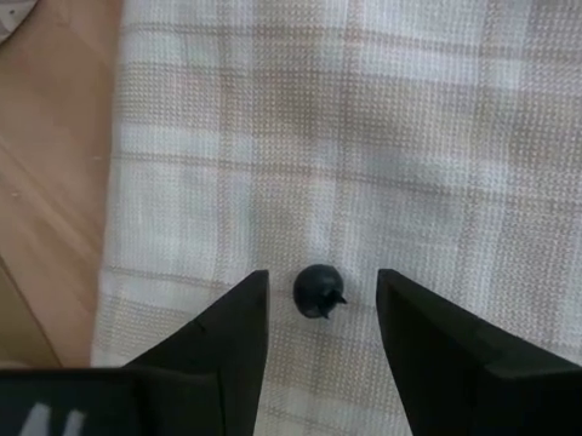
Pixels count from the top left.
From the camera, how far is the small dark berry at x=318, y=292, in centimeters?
around 11.2 cm

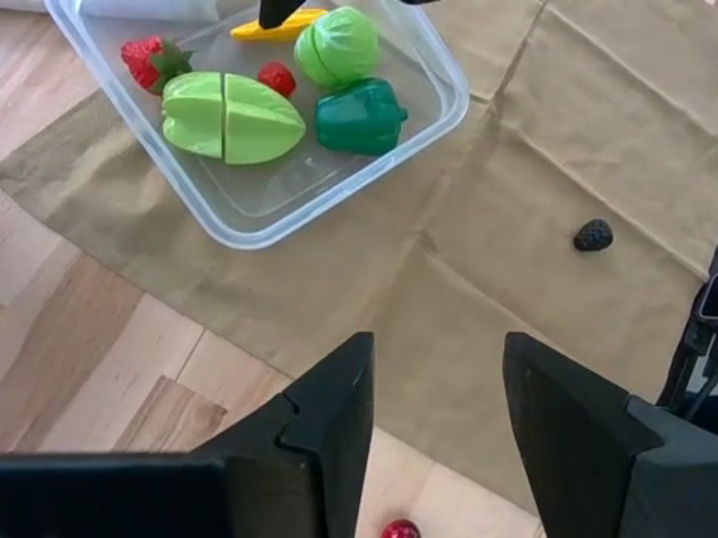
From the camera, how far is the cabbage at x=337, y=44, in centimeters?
around 29.1 cm

